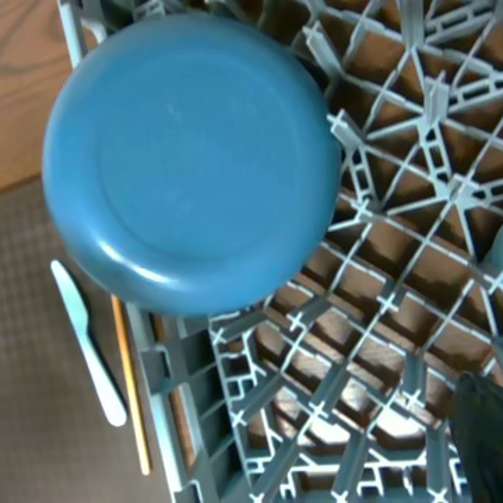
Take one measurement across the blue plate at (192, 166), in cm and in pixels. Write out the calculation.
Real size ≈ 17.6 cm
Edges: (44, 164), (338, 164)
Apparent size = 338 − 44 = 294 px
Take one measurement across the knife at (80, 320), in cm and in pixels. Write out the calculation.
Real size ≈ 17.0 cm
Edges: (59, 262), (120, 426)
Apparent size = √((120 − 59)² + (426 − 262)²) = 175 px
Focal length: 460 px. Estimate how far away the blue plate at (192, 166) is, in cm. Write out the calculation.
Distance = focal length × real size ÷ apparent size = 460 × 17.6 ÷ 294 = 27.5 cm
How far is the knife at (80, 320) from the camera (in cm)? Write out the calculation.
Distance = focal length × real size ÷ apparent size = 460 × 17.0 ÷ 175 = 44.7 cm
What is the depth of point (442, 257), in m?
0.309
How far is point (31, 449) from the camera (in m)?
0.484
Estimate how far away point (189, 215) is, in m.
0.261
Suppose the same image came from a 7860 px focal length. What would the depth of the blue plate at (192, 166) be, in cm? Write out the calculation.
Distance = focal length × real size ÷ apparent size = 7860 × 17.6 ÷ 294 = 470.5 cm
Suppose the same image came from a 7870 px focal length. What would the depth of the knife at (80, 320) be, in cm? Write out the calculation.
Distance = focal length × real size ÷ apparent size = 7870 × 17.0 ÷ 175 = 764.5 cm
